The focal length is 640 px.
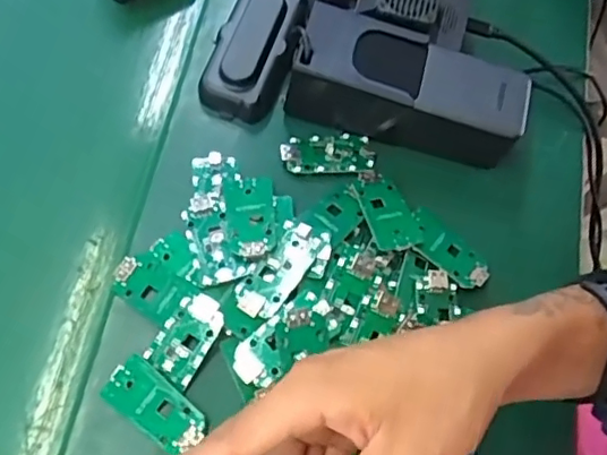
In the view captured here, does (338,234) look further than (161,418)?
Yes

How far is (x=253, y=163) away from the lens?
0.44 metres

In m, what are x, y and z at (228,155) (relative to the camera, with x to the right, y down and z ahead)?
(-0.052, -0.049, 0.439)

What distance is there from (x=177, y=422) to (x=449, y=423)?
0.18 meters

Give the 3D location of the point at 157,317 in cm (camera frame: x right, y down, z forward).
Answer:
(-8.8, 5.5, 39.0)

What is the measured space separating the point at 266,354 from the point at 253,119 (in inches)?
6.57

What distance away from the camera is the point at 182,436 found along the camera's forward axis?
0.37 meters

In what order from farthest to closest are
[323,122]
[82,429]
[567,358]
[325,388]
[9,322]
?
[9,322]
[323,122]
[82,429]
[567,358]
[325,388]

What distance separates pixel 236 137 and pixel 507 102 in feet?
0.61

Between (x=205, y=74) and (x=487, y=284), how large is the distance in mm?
240

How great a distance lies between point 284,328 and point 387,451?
0.13 meters

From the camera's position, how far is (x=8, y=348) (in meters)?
0.67

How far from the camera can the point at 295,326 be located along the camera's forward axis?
0.38 meters

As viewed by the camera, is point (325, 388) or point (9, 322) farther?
point (9, 322)

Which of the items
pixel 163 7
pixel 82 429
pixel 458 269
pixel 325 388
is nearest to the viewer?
pixel 325 388

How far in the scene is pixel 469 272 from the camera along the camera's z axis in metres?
0.41

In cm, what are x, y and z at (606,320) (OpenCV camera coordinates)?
(14.5, 4.5, 30.8)

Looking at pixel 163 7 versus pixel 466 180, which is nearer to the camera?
pixel 466 180

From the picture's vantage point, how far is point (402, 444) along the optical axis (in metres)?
0.26

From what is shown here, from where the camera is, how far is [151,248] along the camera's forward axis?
1.329 feet

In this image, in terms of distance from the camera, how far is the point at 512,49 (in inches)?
18.95

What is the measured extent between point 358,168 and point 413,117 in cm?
5.1

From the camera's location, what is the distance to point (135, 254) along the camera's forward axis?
404 millimetres
